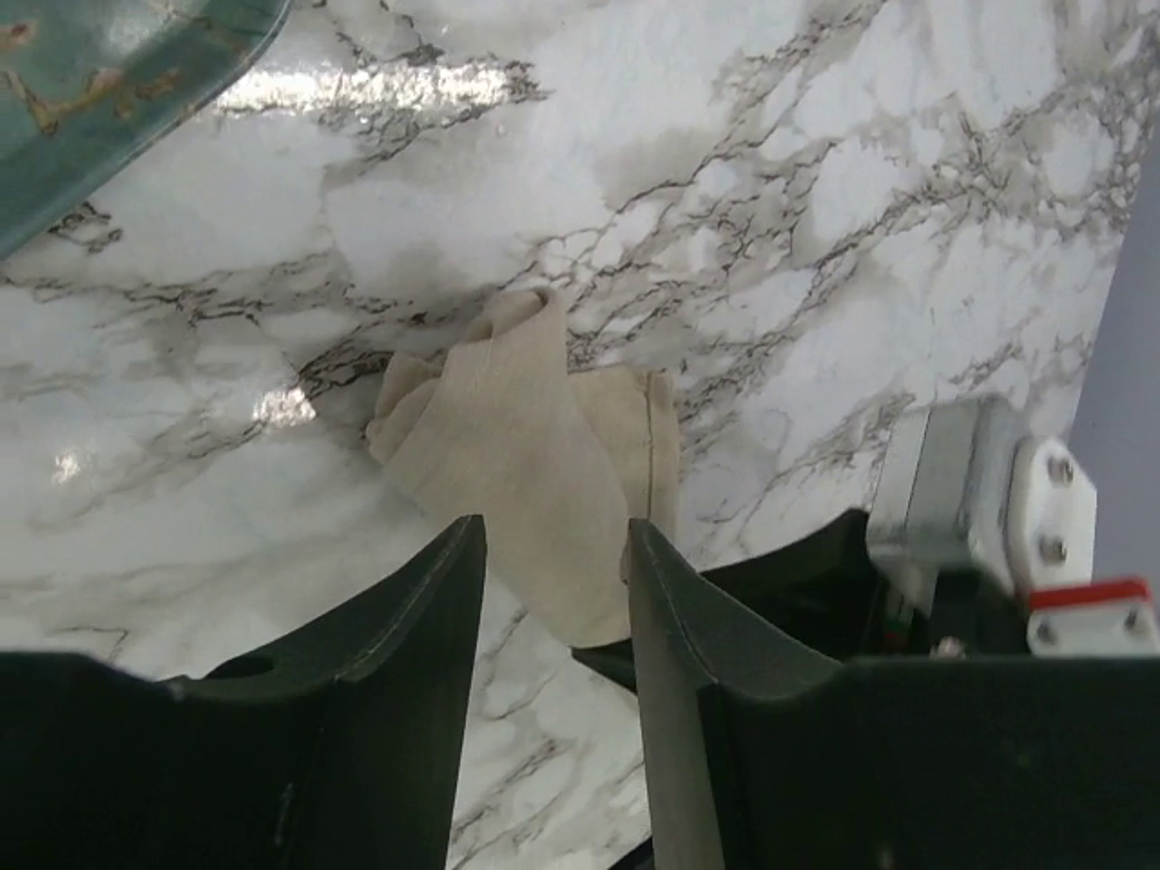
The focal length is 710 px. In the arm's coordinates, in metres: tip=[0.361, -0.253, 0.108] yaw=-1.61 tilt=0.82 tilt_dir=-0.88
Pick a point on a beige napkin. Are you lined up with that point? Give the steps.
Beige napkin: at (557, 454)
Spot straight below the gripper: (435, 459)
Error right in the image ~ 0.042 m
Error up in the image ~ -0.010 m
Image right, in the arm's axes = (cos(yaw), sin(yaw)) = (cos(-1.61), sin(-1.61)) = (-0.039, -0.999)
Image up, in the arm's axes = (-sin(yaw), cos(yaw)) = (0.999, -0.039)
Move = error right * image right + error up * image up = 0.042 * (-0.039, -0.999) + (-0.010) * (0.999, -0.039) = (-0.012, -0.042) m
New position = tip + move = (0.361, -0.253) + (-0.012, -0.042) = (0.349, -0.295) m
Distance to move = sqrt((-0.012)**2 + (-0.042)**2) = 0.044 m
Lined up (within 0.02 m)? 0.044 >= 0.02, so no
